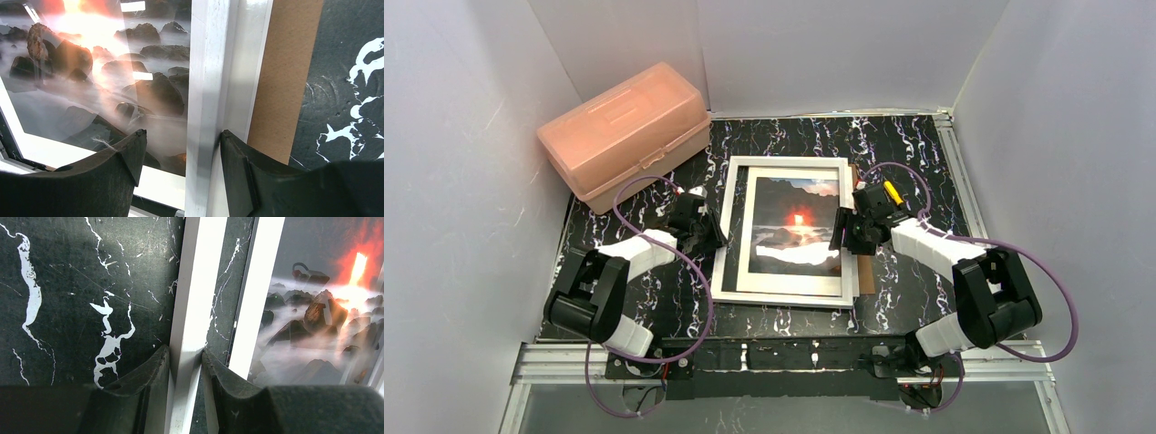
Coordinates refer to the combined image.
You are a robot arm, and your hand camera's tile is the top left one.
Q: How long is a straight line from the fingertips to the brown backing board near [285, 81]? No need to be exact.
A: 82 mm
